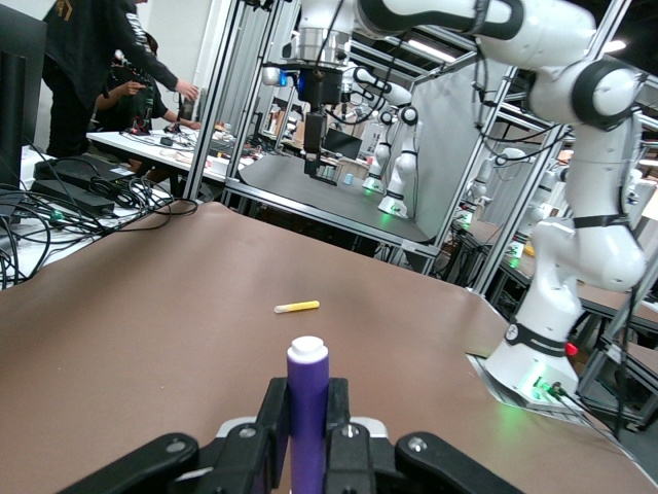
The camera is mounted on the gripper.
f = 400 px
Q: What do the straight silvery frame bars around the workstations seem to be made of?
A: Metal, probably aluminium
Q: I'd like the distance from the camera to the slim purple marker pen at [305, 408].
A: It's about 14.9 centimetres away.
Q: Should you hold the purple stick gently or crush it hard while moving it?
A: Gently
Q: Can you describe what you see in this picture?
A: A black gripper holds a purple, marker-like stick with a white tip above a brown work surface where a small yellow object lies, with white robot arms, cables and people in the background.
